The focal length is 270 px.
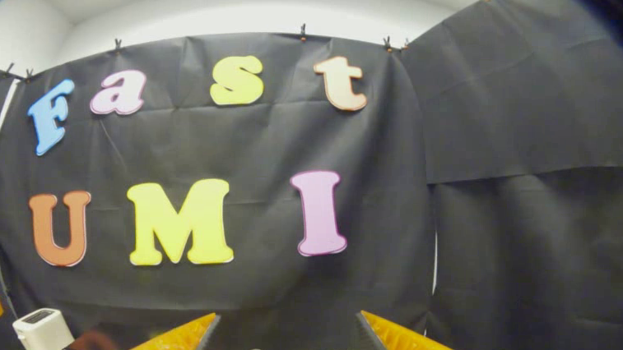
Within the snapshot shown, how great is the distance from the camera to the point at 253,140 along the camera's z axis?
2.581 feet

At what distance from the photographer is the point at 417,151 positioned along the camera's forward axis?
878 millimetres

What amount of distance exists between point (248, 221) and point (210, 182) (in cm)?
17.2

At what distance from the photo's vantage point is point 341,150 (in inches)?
32.38

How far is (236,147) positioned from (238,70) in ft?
1.065

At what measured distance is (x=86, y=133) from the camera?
64.3 centimetres

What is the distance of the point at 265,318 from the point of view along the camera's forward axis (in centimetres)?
67.9

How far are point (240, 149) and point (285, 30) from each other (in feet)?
1.989

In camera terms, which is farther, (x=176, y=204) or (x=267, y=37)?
(x=267, y=37)

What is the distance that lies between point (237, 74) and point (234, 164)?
364 mm

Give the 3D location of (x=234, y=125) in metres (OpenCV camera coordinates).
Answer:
(-0.232, -0.180, 0.778)

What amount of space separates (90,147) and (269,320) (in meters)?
0.878

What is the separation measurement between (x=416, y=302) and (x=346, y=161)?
2.002 ft

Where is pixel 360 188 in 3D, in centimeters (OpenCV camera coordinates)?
(15.4, 4.5, 81.4)

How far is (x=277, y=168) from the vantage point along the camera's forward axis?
2.551 ft

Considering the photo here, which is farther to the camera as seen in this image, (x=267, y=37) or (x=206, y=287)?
(x=267, y=37)

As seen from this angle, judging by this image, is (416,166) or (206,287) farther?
(416,166)

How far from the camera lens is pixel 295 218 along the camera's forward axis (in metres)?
0.758

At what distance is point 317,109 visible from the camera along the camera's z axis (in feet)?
2.752

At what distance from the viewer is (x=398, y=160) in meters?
0.857

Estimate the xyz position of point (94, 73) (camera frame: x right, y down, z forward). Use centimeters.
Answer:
(-80.6, -51.3, 68.8)
